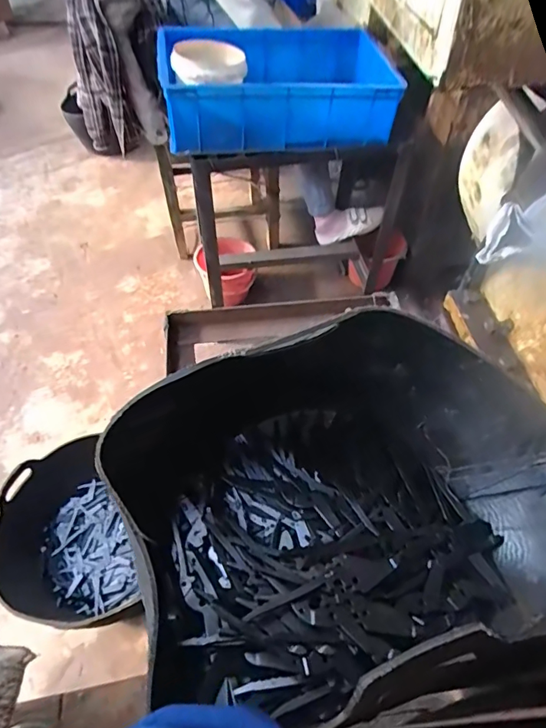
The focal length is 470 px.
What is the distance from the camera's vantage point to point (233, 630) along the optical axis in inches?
16.23

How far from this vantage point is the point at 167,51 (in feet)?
3.370

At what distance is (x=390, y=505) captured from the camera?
514mm

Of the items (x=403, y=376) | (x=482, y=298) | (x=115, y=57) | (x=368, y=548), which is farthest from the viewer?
(x=115, y=57)

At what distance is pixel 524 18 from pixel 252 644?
49.0 cm

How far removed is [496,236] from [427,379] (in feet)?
0.563

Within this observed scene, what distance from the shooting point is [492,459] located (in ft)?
1.659

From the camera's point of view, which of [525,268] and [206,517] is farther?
[525,268]

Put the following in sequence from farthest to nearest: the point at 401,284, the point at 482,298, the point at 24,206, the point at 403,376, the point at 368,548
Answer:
the point at 24,206 → the point at 401,284 → the point at 482,298 → the point at 403,376 → the point at 368,548

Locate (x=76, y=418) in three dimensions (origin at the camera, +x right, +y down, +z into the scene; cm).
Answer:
(-60.4, 16.7, 143.7)

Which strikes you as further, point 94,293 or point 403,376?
point 94,293

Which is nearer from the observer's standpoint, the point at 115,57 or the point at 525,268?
the point at 525,268

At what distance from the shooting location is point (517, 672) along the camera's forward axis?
43.4 centimetres

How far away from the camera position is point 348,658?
15.59 inches

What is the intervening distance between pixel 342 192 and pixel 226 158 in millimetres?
632

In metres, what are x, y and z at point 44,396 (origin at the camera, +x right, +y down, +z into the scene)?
(-0.741, 0.104, 1.517)

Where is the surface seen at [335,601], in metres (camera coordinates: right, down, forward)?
(0.056, 0.211, 0.417)

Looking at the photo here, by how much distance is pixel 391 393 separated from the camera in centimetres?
55.1

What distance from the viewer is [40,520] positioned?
3.735ft

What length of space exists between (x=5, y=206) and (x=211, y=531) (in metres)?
2.490

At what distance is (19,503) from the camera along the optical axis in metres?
1.091

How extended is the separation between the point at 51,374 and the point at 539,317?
58.46 inches

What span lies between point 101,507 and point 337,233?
3.810 ft
